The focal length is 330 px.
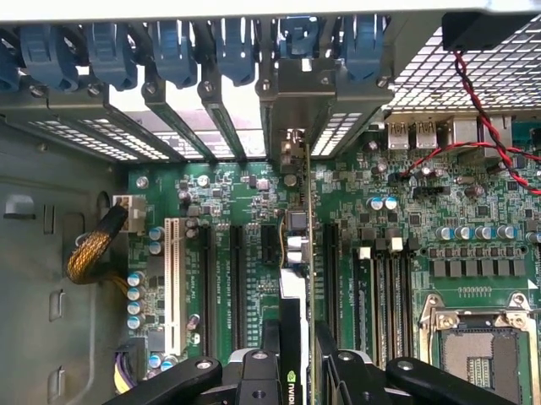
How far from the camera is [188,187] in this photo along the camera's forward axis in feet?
0.740

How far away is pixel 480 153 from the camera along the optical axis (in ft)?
0.658

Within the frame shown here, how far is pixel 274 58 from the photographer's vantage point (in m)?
0.114

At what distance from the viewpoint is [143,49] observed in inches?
4.38

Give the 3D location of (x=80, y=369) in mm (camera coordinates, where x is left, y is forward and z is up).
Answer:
(104, 180, -90)

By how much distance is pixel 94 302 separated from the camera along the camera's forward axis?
0.195m

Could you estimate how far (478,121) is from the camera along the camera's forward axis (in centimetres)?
19.6

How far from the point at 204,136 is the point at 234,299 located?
0.110 m

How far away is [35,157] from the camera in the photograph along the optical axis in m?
0.149

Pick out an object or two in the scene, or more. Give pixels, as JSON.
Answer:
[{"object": "gpu", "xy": [292, 321]}]

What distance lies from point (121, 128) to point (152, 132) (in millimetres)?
17

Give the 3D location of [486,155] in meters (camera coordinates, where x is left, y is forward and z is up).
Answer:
(-0.131, 0.199, 0.031)

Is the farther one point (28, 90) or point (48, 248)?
point (48, 248)

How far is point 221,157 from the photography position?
21.7 cm

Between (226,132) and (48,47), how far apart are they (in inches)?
2.96

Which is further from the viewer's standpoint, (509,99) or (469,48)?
(509,99)

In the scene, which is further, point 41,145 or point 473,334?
point 473,334
